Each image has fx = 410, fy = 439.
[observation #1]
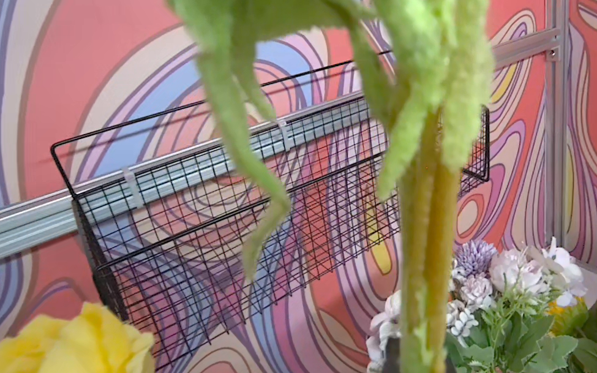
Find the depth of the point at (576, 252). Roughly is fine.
832 mm
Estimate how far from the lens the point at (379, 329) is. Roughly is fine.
353 mm
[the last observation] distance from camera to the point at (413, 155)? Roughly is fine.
70 mm
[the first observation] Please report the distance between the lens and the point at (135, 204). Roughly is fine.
438 mm
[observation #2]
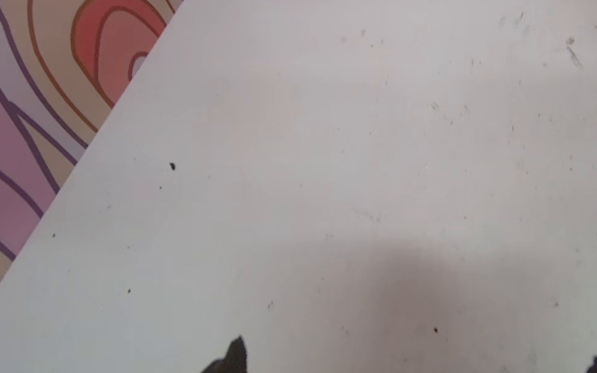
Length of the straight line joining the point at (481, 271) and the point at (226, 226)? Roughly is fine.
134 mm
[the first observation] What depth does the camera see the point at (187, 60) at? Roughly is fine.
463 mm
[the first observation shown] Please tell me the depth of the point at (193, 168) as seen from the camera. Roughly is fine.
448 mm
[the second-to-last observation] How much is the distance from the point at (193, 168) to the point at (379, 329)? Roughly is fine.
234 mm
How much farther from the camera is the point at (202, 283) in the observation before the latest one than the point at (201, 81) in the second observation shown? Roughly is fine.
223 mm
